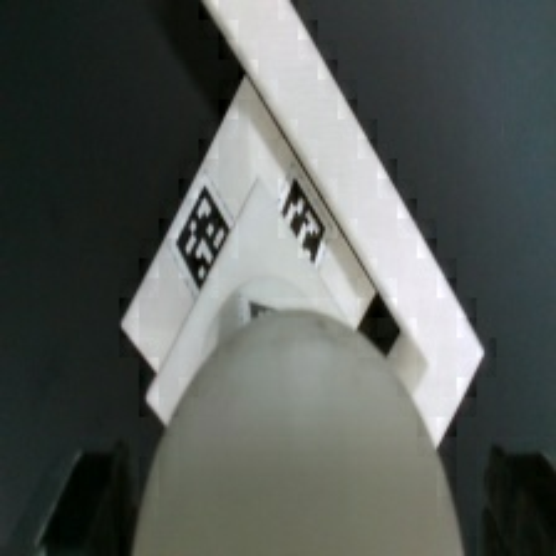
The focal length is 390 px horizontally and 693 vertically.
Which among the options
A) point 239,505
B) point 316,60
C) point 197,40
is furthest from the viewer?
point 197,40

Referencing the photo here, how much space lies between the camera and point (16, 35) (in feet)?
0.549

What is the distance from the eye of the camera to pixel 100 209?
7.10 inches

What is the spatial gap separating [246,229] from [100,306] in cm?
9.6

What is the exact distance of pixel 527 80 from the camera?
7.94 inches

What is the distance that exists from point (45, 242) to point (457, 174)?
0.200 m

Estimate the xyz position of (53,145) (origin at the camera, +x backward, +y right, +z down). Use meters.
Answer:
(-0.174, -0.101, -0.032)

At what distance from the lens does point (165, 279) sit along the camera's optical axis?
0.576ft

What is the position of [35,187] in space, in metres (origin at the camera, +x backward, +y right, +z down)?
(-0.175, -0.110, -0.022)

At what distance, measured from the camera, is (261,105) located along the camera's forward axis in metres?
0.174

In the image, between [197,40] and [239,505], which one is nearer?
[239,505]

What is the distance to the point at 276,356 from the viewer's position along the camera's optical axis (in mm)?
70

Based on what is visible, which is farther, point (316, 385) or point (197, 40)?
point (197, 40)

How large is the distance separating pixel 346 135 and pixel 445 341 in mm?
72

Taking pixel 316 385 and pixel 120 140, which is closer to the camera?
pixel 316 385

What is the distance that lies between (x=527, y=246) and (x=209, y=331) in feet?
0.586

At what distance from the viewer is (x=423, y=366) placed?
18.3 cm

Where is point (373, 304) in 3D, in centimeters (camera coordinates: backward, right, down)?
(-20.4, 4.8, 0.9)

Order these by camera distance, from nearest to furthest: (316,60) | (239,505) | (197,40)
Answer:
(239,505) < (316,60) < (197,40)

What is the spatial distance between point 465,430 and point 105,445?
7.55 inches

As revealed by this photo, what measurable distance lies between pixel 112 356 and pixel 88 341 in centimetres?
1.2

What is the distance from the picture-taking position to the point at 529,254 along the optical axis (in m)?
0.214

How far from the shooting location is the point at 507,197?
0.682ft
